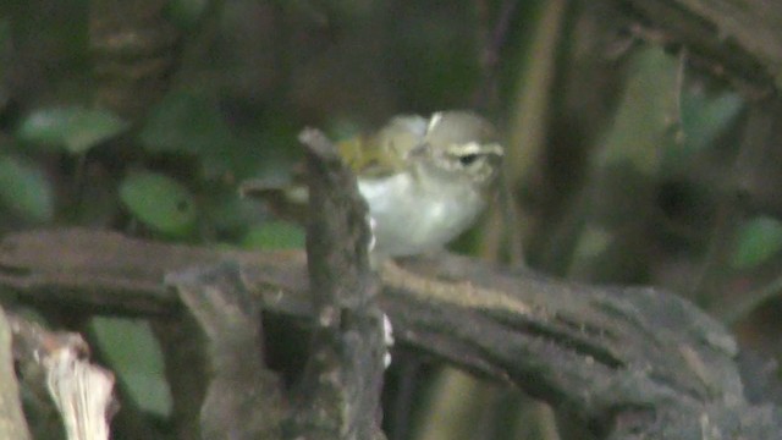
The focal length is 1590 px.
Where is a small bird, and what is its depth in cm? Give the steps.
Pixel: (423, 179)
Edges: (242, 191), (494, 132)
Span in pixels = √((494 − 242)² + (191 − 132)²) = 259 px
Actual span ≈ 9.0 cm
Distance = focal length × actual span / span in pixels = 1590 × 9.0 / 259 = 55.3 cm
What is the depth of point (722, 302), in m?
0.668
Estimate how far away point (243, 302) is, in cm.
47.9
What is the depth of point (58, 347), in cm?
44.7
